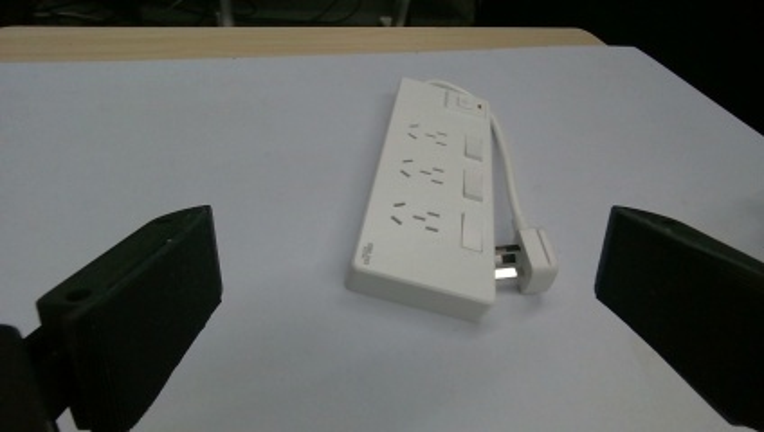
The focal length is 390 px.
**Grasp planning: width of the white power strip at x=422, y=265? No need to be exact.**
8cm

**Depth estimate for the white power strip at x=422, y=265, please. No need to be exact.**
23cm

